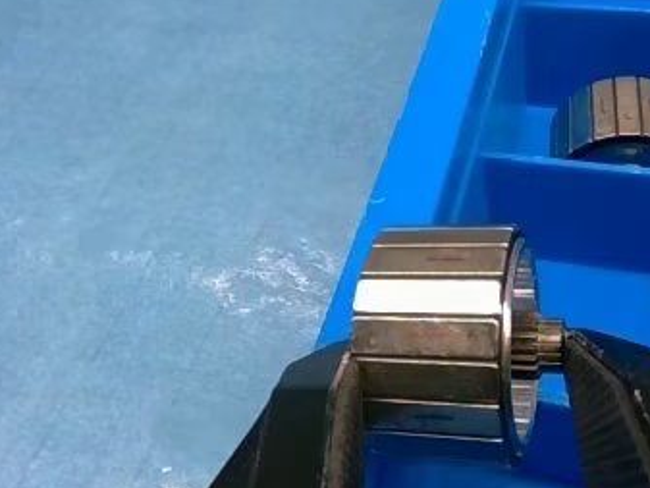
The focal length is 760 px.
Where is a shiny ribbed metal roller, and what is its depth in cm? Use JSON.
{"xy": [450, 342], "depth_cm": 9.3}
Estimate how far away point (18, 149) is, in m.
0.250
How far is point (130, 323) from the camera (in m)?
0.200
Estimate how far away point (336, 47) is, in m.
0.262
